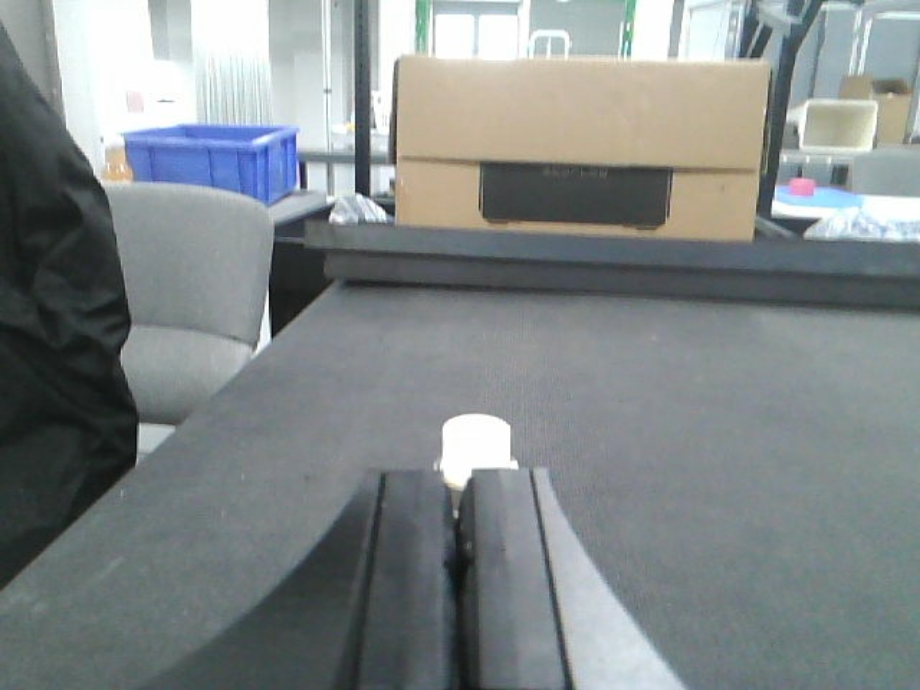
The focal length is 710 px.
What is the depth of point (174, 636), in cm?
33.6
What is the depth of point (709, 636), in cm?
33.8
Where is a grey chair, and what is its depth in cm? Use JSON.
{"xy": [189, 288], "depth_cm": 132.6}
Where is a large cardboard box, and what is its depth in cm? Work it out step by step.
Pixel: (575, 144)
Edges: (398, 138), (762, 152)
Apparent span = sqrt((762 - 398)^2 + (152 - 138)^2) = 364 px
Actual span ≈ 53.1 cm
Distance = focal length * actual span / apparent span = 710 * 53.1 / 364 = 103.6 cm
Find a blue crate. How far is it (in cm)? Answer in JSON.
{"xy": [213, 157], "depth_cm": 162.3}
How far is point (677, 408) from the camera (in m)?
0.584
